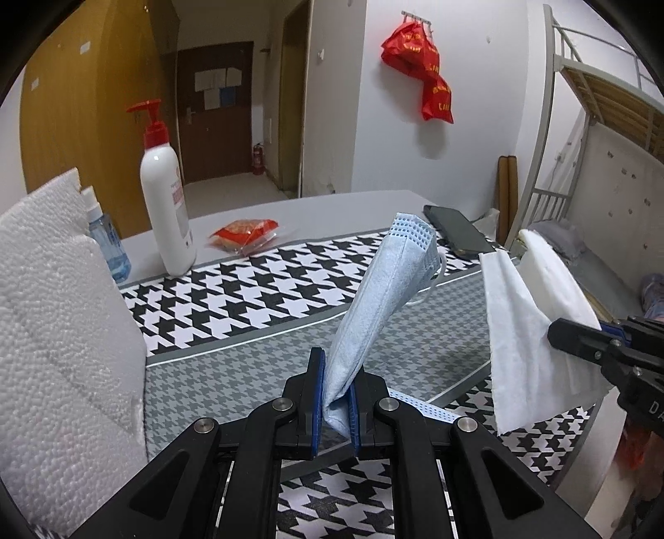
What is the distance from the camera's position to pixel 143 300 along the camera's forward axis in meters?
0.22

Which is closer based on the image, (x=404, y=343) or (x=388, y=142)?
(x=404, y=343)

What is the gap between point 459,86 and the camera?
106.3 centimetres

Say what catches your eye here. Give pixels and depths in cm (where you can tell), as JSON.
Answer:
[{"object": "white foam block", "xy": [54, 340]}, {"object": "red snack packet", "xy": [245, 232], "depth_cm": 29.1}, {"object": "white pump bottle", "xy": [166, 203], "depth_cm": 20.5}, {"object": "blue face mask", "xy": [382, 299], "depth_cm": 9.7}, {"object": "small blue spray bottle", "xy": [106, 241]}]

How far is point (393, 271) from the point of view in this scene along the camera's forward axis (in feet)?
0.33

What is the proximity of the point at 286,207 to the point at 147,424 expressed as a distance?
1.214 feet

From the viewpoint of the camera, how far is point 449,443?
0.207ft

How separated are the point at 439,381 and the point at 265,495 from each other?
0.551ft

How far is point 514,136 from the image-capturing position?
4.813ft

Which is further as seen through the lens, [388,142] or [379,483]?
[388,142]

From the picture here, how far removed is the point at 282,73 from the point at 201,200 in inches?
64.36

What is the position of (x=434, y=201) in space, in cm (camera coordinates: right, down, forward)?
(68.1, -59.1, 157.4)

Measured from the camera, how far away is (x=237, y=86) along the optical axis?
2.44 m

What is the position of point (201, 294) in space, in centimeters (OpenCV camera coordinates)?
(-13.5, 0.7, 23.7)

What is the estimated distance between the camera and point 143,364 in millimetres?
160

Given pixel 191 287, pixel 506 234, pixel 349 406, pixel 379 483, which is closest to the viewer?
pixel 349 406

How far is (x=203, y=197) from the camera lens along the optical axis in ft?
8.29

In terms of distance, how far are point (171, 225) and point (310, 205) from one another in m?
0.25
